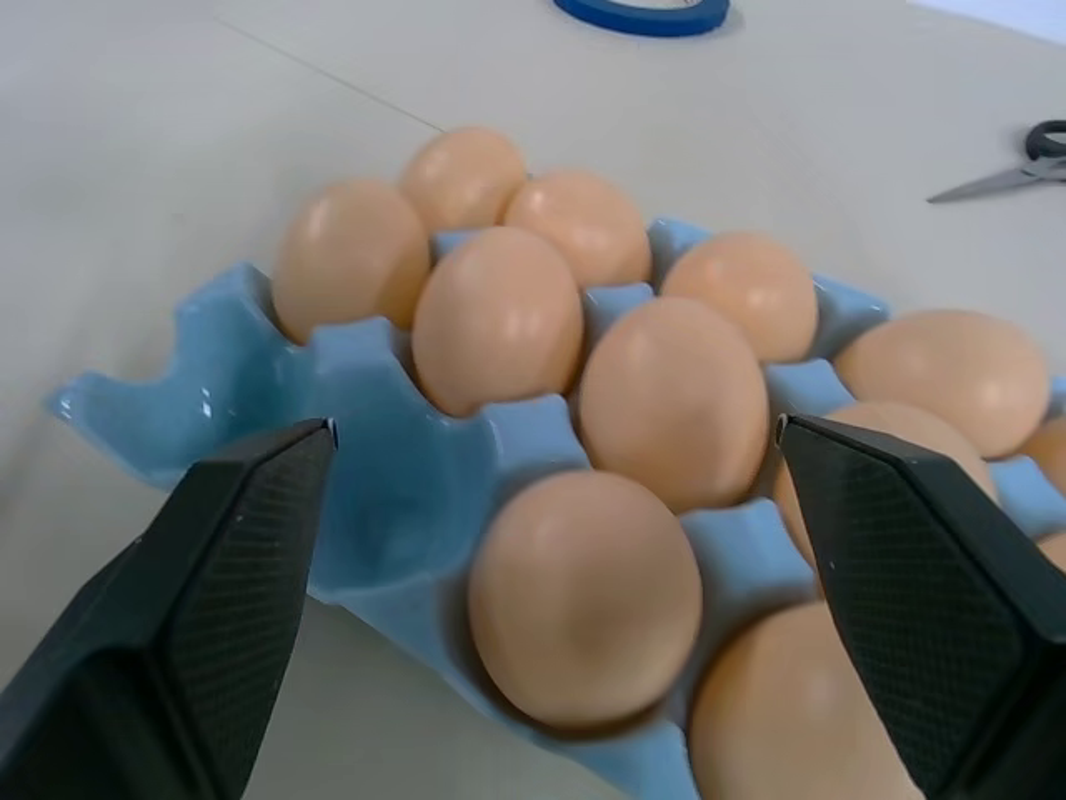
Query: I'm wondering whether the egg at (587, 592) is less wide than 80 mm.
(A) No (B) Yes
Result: B
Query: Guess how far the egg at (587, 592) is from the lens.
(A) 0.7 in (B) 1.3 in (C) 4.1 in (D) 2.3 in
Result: C
